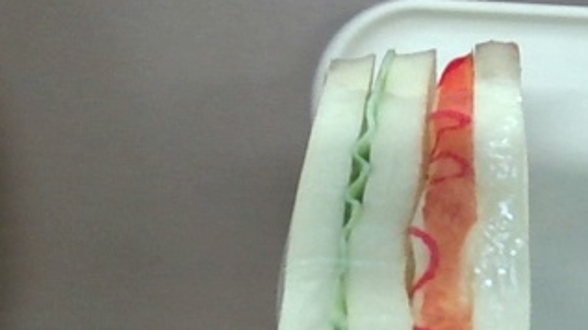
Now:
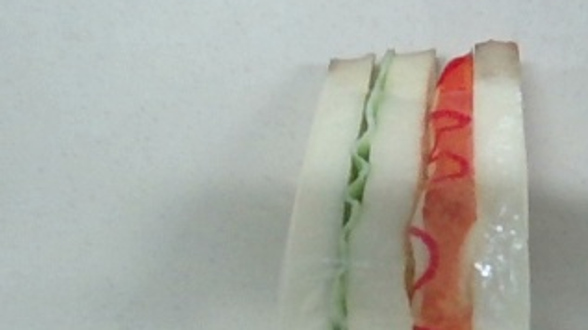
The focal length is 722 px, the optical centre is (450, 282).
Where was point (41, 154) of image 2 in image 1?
[560, 224]
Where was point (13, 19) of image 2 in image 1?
[555, 128]
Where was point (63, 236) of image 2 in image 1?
[567, 282]
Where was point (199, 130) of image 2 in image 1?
out of view
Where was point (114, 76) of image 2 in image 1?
out of view
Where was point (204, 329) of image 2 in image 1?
out of view
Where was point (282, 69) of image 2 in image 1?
out of view
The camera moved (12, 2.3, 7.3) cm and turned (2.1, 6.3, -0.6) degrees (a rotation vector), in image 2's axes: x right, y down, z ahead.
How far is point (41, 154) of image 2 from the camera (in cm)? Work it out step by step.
Match in image 1: (560, 224)
Lens distortion: small
Corrected for the turn = (560, 224) rotated by (-2.1, -6.3, 0.6) degrees = (480, 252)
Shift in x = 480 − 41 = 439 px
Pixels from centre = 480 − 450 = 30 px
Depth = (focal length × move right − pixels from centre × move ahead) ÷ shift = (722 × 12 − 30 × 7.3) ÷ 439 = (8664 − 219) ÷ 439 = 8445 ÷ 439 = 19.2 cm
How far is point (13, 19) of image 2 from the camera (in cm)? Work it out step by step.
Match in image 1: (555, 128)
Lens distortion: small
Corrected for the turn = (555, 128) rotated by (-2.1, -6.3, 0.6) degrees = (476, 158)
Shift in x = 476 − 13 = 463 px
Pixels from centre = 476 − 450 = 26 px
Depth = (focal length × move right − pixels from centre × move ahead) ÷ shift = (722 × 12 − 26 × 7.3) ÷ 463 = (8664 − 189.8) ÷ 463 = 8474.2 ÷ 463 = 18.3 cm
